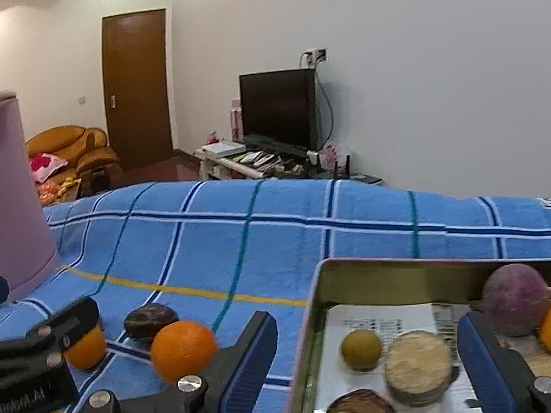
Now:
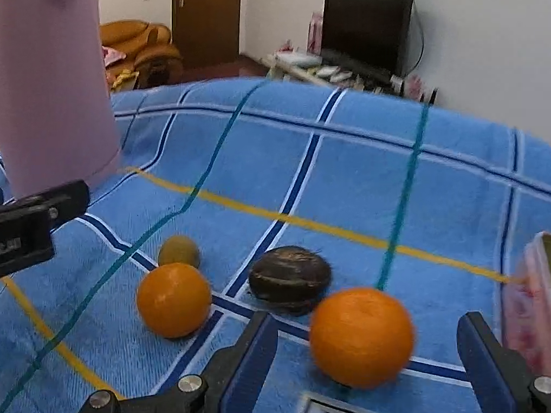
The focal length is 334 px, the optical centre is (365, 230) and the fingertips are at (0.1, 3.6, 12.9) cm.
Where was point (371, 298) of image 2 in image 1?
[185, 324]
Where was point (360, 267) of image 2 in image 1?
[205, 314]
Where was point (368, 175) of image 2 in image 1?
[216, 245]
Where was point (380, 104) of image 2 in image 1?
[225, 189]
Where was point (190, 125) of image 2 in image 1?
[100, 228]
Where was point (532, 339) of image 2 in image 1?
[308, 348]
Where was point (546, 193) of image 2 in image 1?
[361, 227]
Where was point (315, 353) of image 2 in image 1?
[155, 364]
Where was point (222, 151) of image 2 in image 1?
[121, 245]
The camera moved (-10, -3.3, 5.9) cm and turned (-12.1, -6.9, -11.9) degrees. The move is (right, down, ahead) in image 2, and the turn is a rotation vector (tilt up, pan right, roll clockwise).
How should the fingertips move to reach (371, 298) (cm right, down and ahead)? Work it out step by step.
Same point in image 1: (185, 324)
Lens distortion: too large to triangulate
Depth by eye ≈ 14.3 cm
Right of the camera = (x - centre x) · depth / focal length = (371 - 365) · 14.3 / 334 = 0.3 cm
Down from the camera = (y - centre y) · depth / focal length = (298 - 230) · 14.3 / 334 = 2.9 cm
From the fingertips = (right, down, depth) - fingertips = (0.3, 2.9, 14.3) - (0.1, 3.6, 12.9) = (0.2, -0.7, 1.4) cm
Would closing now pinch that exact spot? no
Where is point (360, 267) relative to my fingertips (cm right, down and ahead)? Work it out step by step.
Same point in image 1: (205, 314)
Lens distortion: too large to triangulate
Depth by eye ≈ 20.1 cm
Right of the camera = (x - centre x) · depth / focal length = (360 - 365) · 20.1 / 334 = -0.3 cm
Down from the camera = (y - centre y) · depth / focal length = (267 - 230) · 20.1 / 334 = 2.2 cm
From the fingertips = (right, down, depth) - fingertips = (-0.3, 2.2, 20.1) - (0.1, 3.6, 12.9) = (-0.4, -1.4, 7.2) cm
Would closing now pinch that exact spot? no
